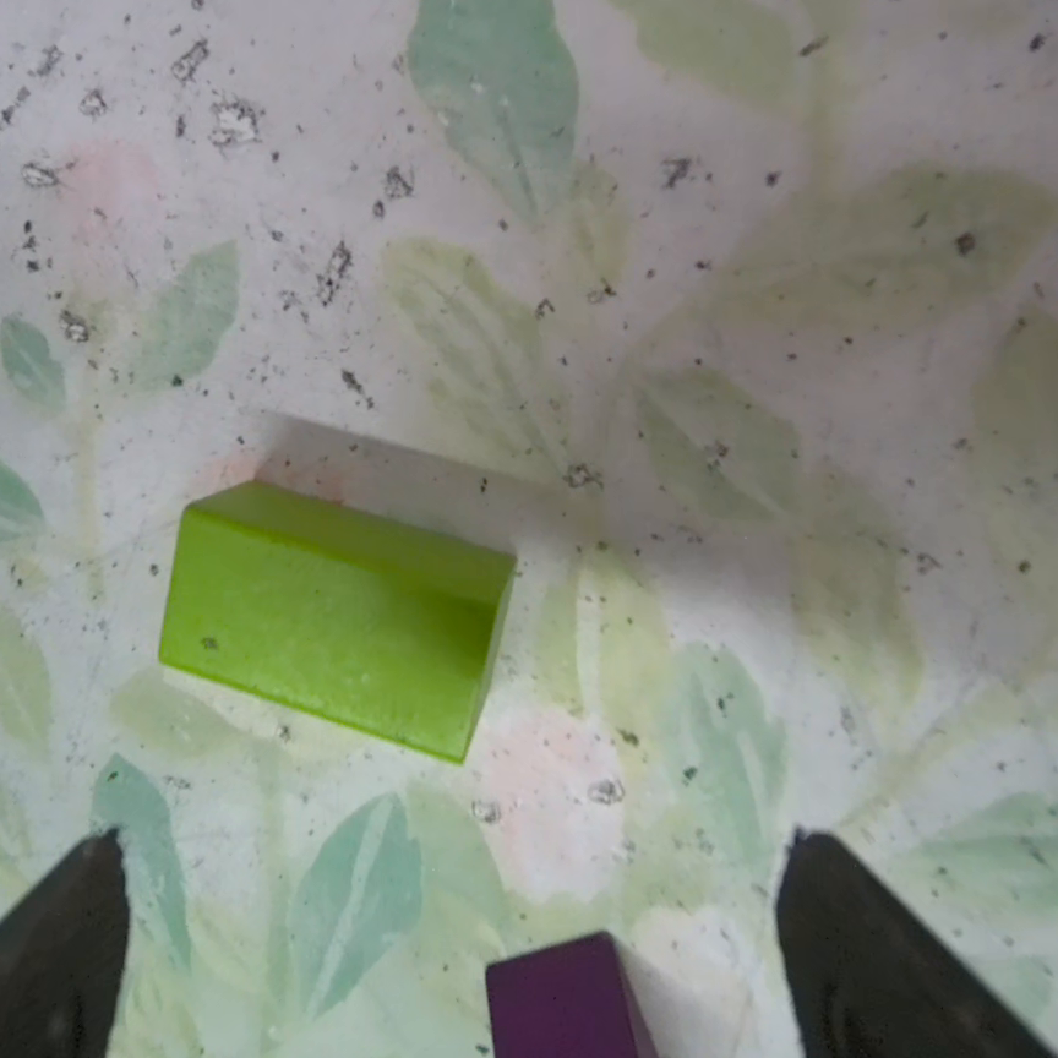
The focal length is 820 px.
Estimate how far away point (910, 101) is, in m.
0.148
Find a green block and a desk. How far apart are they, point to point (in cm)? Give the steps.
Green block: at (336, 620), depth ≈ 14.7 cm
Desk: at (577, 17), depth ≈ 15.8 cm
Difference in the image plane ≈ 11.5 cm
Depth difference = 15.8 − 14.7 = 1.1 cm
Straight-line distance = √(difference in the image plane² + depth difference²) = √(11.5² + 1.1²) = 11.6 cm
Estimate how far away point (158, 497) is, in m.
0.184
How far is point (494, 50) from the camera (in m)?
0.162
